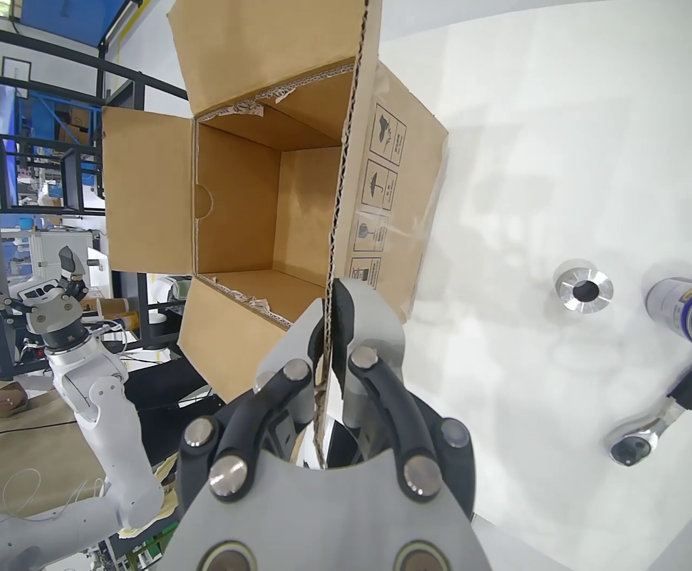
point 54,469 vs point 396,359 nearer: Point 396,359
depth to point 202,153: 35.4 centimetres
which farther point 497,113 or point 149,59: Point 149,59
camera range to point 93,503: 47.0 centimetres
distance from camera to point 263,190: 43.8 centimetres
